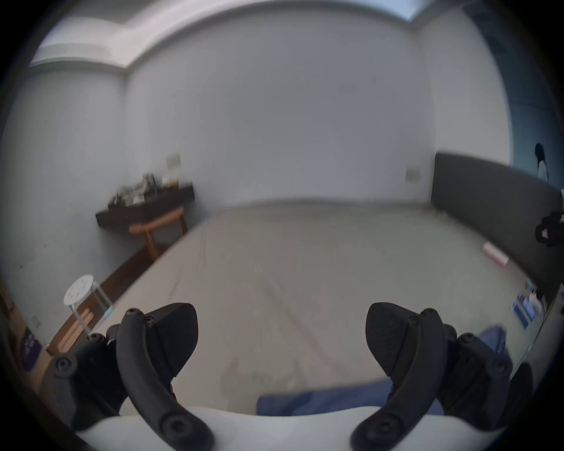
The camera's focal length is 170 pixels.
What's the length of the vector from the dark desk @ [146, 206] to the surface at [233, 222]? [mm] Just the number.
626

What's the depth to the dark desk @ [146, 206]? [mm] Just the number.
864

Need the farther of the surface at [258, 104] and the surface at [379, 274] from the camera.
surface at [258, 104]

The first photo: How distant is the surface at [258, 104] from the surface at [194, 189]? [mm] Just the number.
942

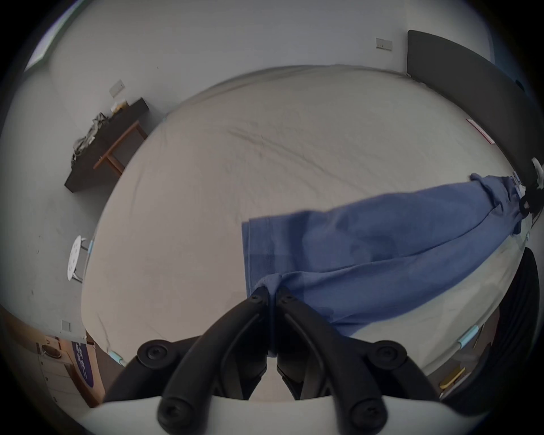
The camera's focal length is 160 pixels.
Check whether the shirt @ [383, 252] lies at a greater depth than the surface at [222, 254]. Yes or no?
No

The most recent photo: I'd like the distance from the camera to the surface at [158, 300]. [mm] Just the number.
188

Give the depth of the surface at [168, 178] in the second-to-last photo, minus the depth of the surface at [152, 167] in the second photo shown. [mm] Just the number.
798

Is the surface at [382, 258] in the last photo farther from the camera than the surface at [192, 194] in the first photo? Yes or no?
No

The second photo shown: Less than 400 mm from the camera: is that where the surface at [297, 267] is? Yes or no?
Yes

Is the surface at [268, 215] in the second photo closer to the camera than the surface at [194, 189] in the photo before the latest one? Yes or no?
Yes

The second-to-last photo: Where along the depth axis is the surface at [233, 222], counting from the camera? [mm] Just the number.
1084

